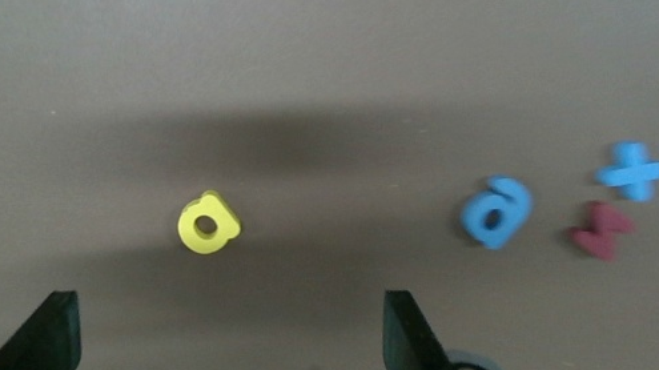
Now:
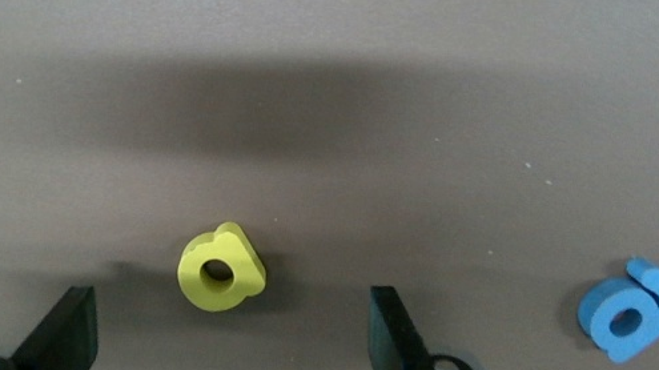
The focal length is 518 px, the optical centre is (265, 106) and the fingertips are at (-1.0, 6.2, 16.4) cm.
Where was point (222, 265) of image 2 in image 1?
[209, 219]
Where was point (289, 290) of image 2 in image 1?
[259, 232]
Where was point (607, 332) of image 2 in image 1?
[481, 229]
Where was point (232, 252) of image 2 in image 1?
[214, 209]
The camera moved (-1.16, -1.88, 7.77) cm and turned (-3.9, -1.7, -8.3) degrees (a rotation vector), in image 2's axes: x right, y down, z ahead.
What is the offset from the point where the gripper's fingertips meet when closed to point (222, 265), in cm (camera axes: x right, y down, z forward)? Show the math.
Match in image 1: (209, 219)
Lens distortion: small
Corrected for the turn = (209, 219) rotated by (3.9, 1.7, 8.3) degrees = (212, 174)
Shift in y = 174 - 265 = -91 px
Pixels from centre = 174 - 106 = 68 px
Depth = (focal length · move down - pixels from centre · move ahead) / shift = (518 · (-1.88) - 68 · 7.77) / (-91) = (-973.84 - 528.36) / (-91) = -1502.2 / (-91) = 16.5 cm
Right of the camera = (x - centre x) · depth / focal length = (222 - 265) · 16.5 / 518 = -1.4 cm
Down from the camera = (y - centre y) · depth / focal length = (265 - 106) · 16.5 / 518 = 5.1 cm
From the fingertips = (right, down, depth) - fingertips = (-1.4, 5.1, 16.5) - (-1.0, 6.2, 16.4) = (-0.4, -1.1, 0.1) cm
Would the fingertips close on that exact spot? maybe
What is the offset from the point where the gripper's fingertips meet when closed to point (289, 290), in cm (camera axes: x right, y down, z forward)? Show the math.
Match in image 1: (259, 232)
Lens distortion: small
Corrected for the turn = (259, 232) rotated by (3.9, 1.7, 8.3) degrees = (259, 194)
Shift in y = 194 - 290 = -96 px
Pixels from centre = 194 - 106 = 88 px
Depth = (focal length · move down - pixels from centre · move ahead) / shift = (518 · (-1.88) - 88 · 7.77) / (-96) = (-973.84 - 683.76) / (-96) = -1657.6 / (-96) = 17.3 cm
Right of the camera = (x - centre x) · depth / focal length = (289 - 265) · 17.3 / 518 = 0.8 cm
Down from the camera = (y - centre y) · depth / focal length = (290 - 106) · 17.3 / 518 = 6.1 cm
From the fingertips = (right, down, depth) - fingertips = (0.8, 6.1, 17.3) - (-1.0, 6.2, 16.4) = (1.8, -0.1, 0.9) cm
Would the fingertips close on that exact spot? maybe
